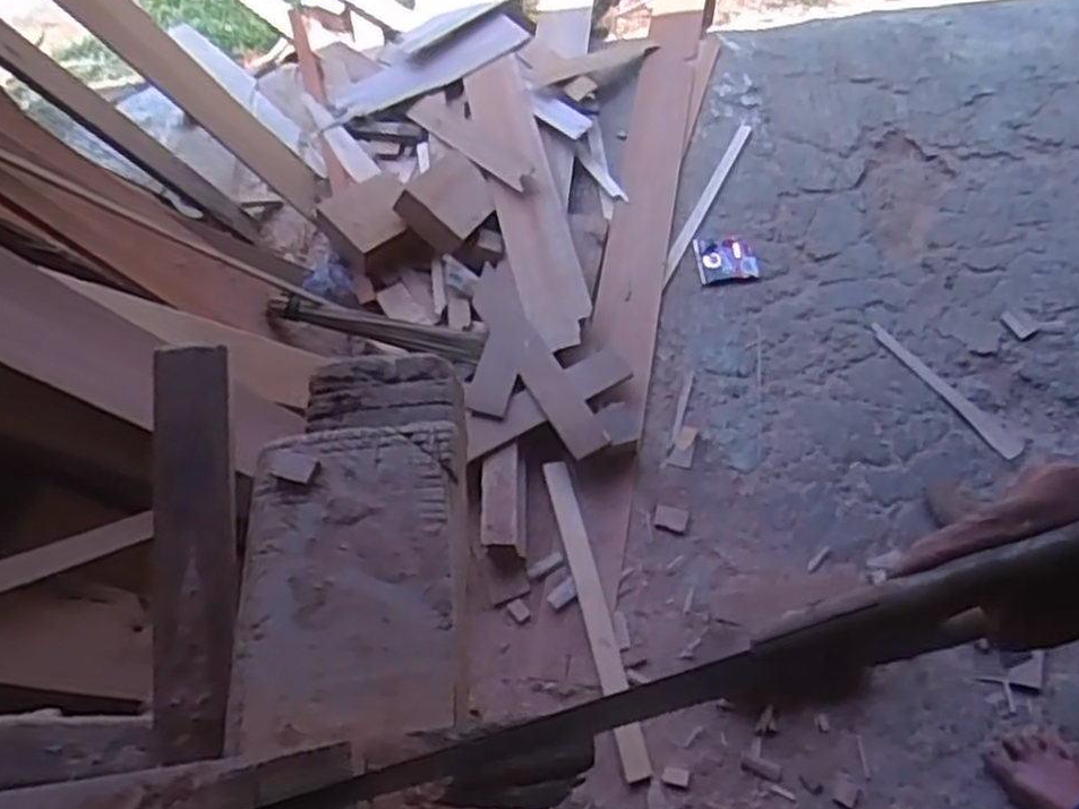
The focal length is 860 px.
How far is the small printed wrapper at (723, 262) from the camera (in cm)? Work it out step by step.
Opposite edges: (696, 262), (758, 262)
Actual span ≈ 11.0 cm
Apparent span = 758 - 696 = 62 px
Distance = focal length × actual span / apparent span = 860 × 11.0 / 62 = 152.6 cm
